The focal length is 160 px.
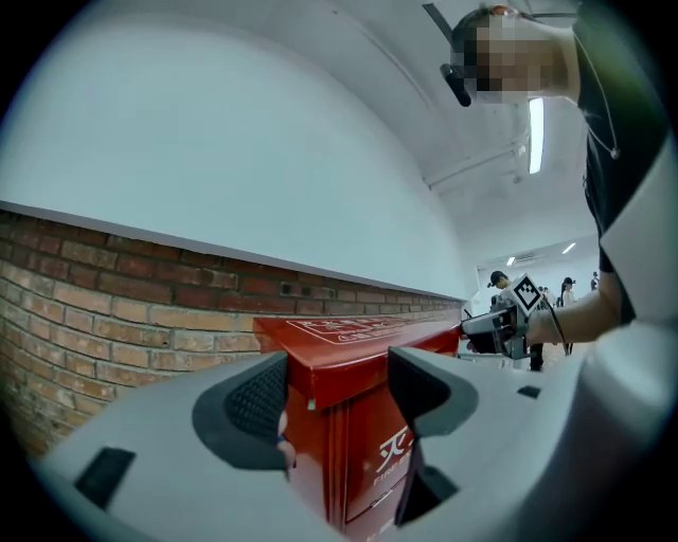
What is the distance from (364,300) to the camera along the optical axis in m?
0.755

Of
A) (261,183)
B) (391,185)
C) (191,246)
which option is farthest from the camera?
(391,185)

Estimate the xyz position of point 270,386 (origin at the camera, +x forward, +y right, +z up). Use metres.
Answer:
(0.069, -0.036, -0.061)

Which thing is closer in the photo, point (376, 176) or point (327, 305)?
point (327, 305)

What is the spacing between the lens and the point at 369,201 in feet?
2.366

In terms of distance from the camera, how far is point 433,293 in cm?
115.7

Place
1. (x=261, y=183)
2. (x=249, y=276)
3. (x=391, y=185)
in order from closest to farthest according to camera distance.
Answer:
(x=261, y=183), (x=249, y=276), (x=391, y=185)

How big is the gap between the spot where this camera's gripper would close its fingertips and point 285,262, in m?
0.341

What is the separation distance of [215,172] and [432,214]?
1.878 meters

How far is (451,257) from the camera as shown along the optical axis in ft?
6.197

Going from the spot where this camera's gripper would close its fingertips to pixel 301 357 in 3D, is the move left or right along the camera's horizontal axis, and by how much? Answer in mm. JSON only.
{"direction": "left", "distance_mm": 29}

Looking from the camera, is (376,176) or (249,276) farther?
(376,176)

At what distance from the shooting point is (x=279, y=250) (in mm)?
389

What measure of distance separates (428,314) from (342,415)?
4.888 feet

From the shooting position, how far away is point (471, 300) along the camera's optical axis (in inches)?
98.75

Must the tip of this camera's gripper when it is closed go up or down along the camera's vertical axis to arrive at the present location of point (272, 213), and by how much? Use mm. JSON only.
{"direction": "up", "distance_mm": 207}

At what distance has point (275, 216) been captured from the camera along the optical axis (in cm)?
39.6

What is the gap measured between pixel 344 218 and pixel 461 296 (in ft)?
7.835

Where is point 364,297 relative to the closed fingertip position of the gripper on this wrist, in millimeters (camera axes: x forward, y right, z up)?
(644, 117, -77)

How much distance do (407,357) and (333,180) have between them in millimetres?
643

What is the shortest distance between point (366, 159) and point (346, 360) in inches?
39.49

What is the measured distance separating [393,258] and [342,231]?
34.7 cm

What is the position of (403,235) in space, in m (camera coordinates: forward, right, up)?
(0.903, 0.383, 0.212)

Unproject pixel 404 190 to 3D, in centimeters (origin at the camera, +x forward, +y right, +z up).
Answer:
(108.9, 49.6, 61.8)

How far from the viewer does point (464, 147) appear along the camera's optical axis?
144.1cm

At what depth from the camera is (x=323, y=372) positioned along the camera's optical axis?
7.2cm

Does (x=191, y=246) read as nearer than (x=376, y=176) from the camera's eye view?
Yes
